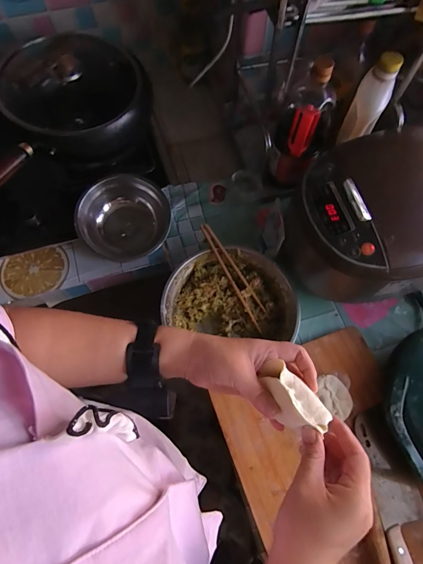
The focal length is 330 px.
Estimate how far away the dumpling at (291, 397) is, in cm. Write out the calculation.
Edge pixels: (261, 367), (326, 433)
Actual size ≈ 9.4 cm
Size in the image = √((326 − 261)² + (433 − 367)²) = 93 px
Distance = focal length × actual size / size in the image = 330 × 9.4 / 93 = 33.4 cm
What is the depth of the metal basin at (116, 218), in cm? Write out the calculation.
Edge pixels: (74, 218), (171, 218)
Actual size ≈ 21.8 cm
Size in the image = 171 − 74 = 97 px
Distance = focal length × actual size / size in the image = 330 × 21.8 / 97 = 74.2 cm
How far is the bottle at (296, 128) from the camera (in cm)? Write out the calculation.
Edge pixels: (334, 62), (269, 173)
Actual size ≈ 26.5 cm
Size in the image = √((334 − 269)² + (173 − 62)²) = 129 px
Distance = focal length × actual size / size in the image = 330 × 26.5 / 129 = 67.8 cm
